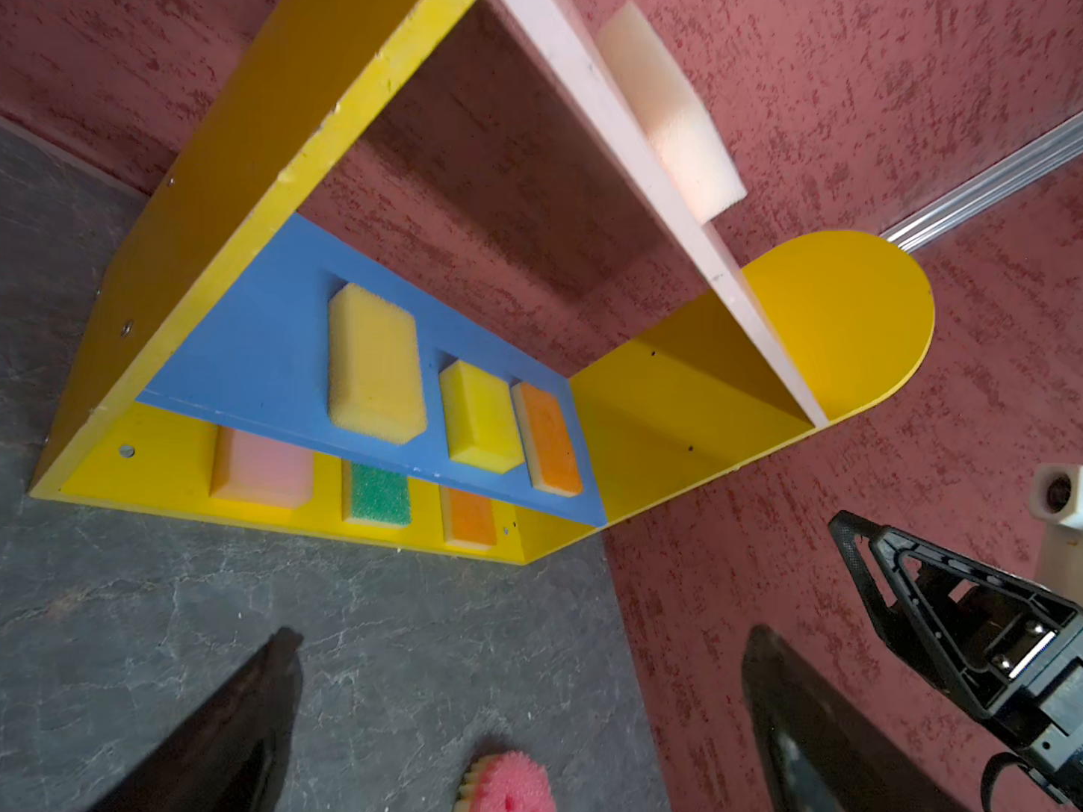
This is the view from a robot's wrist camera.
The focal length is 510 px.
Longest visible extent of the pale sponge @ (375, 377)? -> about 11.3 cm
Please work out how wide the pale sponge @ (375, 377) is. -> about 7.2 cm
